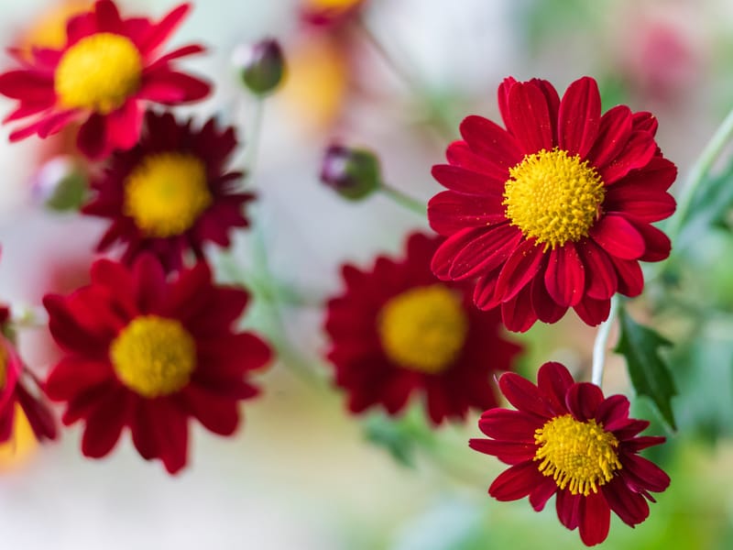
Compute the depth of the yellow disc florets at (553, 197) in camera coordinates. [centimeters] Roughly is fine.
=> 25 centimeters
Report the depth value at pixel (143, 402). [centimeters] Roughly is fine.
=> 30 centimeters
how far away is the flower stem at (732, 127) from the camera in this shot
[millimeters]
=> 275 millimeters
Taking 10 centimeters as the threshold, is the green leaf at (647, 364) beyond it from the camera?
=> yes
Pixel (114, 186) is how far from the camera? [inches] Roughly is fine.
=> 12 inches
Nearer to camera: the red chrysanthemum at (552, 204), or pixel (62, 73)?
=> the red chrysanthemum at (552, 204)
